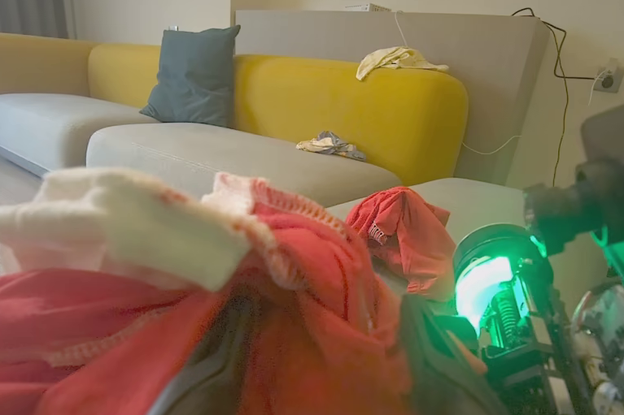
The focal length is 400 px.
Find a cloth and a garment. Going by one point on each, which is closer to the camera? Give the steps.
Cloth: at (399, 223), depth ≈ 51.2 cm
Garment: at (399, 57), depth ≈ 144.3 cm
Comparison: 51.2 < 144.3
Closer to the camera: cloth
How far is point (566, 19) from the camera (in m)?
1.426
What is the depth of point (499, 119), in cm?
144.9
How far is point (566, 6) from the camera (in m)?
1.414
